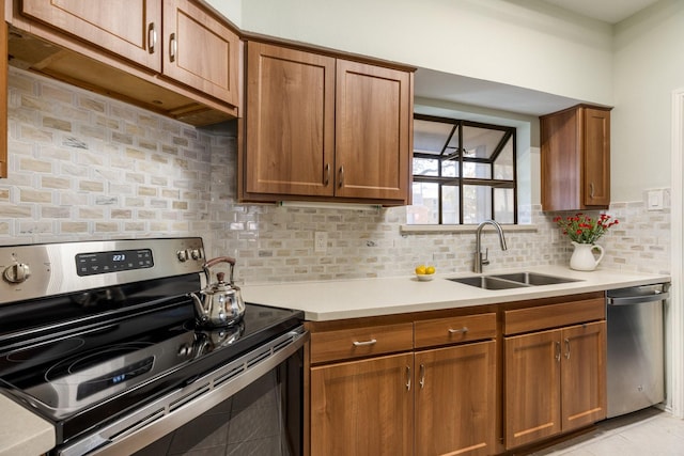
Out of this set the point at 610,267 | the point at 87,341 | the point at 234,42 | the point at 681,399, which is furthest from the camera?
the point at 610,267

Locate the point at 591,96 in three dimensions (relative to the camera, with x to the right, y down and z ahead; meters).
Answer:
(1.80, -0.95, 2.43)

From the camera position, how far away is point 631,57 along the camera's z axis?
2.44 m

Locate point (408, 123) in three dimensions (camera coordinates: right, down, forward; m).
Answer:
(0.37, -0.58, 1.86)

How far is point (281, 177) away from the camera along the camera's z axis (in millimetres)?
1621

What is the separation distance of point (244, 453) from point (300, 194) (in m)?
1.06

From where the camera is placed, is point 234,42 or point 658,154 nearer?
point 234,42

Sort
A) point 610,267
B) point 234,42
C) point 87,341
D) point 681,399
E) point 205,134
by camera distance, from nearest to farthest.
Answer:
point 87,341 → point 234,42 → point 205,134 → point 681,399 → point 610,267

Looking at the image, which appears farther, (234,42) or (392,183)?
(392,183)

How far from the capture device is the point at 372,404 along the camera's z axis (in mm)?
1422

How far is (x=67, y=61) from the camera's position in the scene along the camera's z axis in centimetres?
106

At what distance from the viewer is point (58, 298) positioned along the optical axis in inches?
41.6

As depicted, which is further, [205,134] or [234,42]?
[205,134]

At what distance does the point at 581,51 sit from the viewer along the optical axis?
239 cm

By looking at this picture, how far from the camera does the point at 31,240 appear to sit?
3.68 ft

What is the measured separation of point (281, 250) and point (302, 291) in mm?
302

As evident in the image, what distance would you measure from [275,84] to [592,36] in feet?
7.87

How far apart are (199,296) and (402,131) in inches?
51.5

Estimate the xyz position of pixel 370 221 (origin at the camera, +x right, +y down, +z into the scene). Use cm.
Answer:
(18, -4, 216)

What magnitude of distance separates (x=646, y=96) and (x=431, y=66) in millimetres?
1687

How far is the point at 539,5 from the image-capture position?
7.20 feet

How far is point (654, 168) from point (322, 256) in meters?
2.34

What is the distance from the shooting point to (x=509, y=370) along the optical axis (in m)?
1.68
